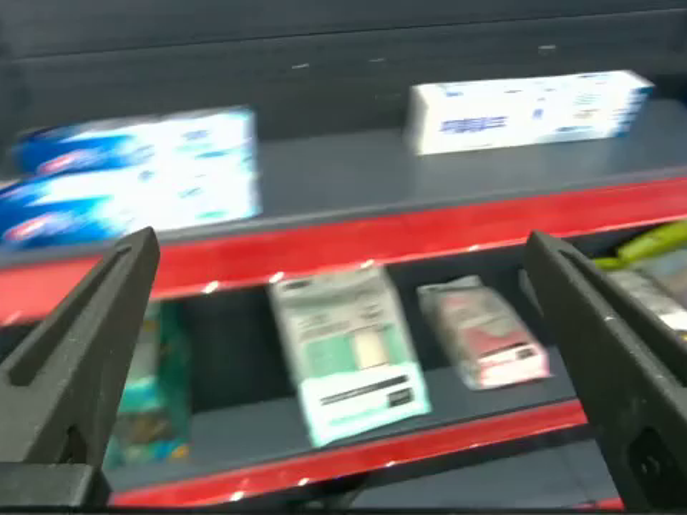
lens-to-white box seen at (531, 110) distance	17 inches.
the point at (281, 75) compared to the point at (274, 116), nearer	The point at (274, 116).
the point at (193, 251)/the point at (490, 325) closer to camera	The point at (193, 251).
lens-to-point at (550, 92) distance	17 inches.
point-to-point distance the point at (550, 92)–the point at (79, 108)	20 inches.
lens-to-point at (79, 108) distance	21 inches.
